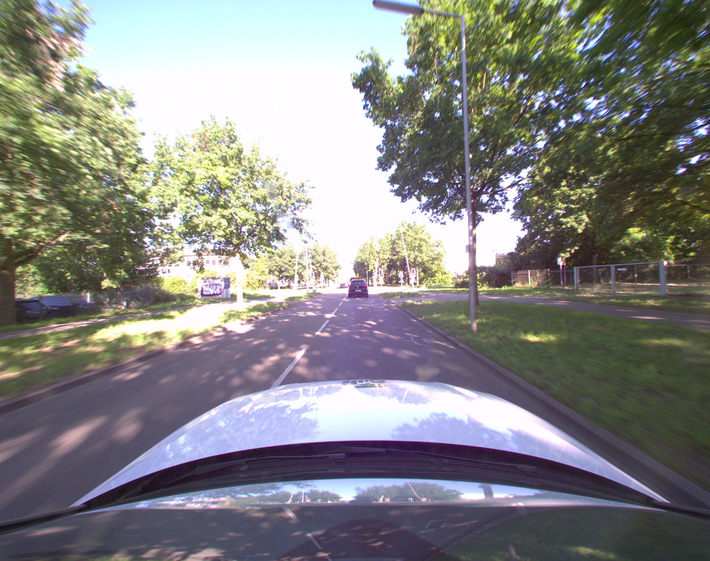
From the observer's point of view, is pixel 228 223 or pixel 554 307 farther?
pixel 228 223

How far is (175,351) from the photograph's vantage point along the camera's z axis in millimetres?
6785

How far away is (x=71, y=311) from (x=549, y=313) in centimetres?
2675

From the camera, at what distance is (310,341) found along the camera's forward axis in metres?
6.77

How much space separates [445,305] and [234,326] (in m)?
9.06

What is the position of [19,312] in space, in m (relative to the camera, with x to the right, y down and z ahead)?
(-15.52, 1.49, 12.10)

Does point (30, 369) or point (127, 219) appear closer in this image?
point (30, 369)

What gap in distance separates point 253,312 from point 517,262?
24.6 m

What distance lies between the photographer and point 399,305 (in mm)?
15441

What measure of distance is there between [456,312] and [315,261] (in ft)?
147

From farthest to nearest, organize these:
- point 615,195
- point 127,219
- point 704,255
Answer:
1. point 704,255
2. point 127,219
3. point 615,195

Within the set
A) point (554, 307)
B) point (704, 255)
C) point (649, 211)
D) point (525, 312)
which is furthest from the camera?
point (704, 255)

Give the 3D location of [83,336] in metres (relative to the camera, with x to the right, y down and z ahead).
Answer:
(-8.51, 1.75, 8.17)

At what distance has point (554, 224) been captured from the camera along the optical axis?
21923 mm

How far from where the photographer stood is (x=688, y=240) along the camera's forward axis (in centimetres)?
2878

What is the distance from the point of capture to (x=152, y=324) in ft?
33.3

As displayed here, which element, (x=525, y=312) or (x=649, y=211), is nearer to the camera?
(x=525, y=312)

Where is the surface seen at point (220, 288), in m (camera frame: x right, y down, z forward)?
(-15.52, 1.00, 29.45)

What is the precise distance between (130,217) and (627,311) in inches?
772

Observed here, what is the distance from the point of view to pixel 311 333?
7.91 metres

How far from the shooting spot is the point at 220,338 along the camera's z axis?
8.01 m

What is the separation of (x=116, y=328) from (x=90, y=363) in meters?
4.03

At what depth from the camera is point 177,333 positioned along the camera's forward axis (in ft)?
26.6
